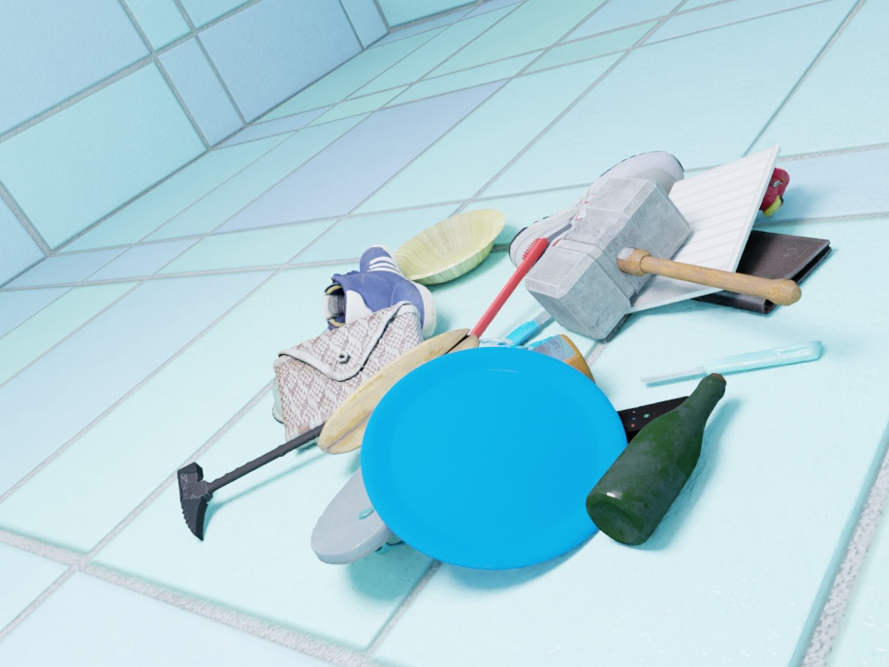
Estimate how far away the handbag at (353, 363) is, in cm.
100.6
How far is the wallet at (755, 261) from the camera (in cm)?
90.5
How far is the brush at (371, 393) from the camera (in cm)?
91.5
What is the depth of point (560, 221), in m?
1.022
